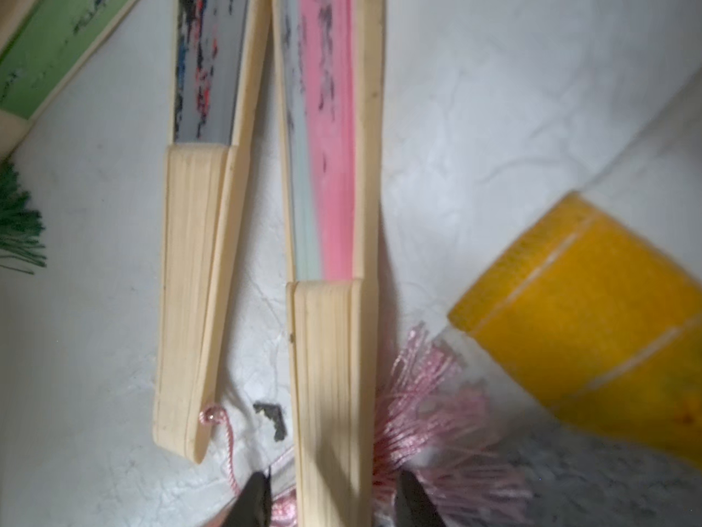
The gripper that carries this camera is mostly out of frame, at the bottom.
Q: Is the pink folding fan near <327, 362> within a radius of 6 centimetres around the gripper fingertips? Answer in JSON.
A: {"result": true}
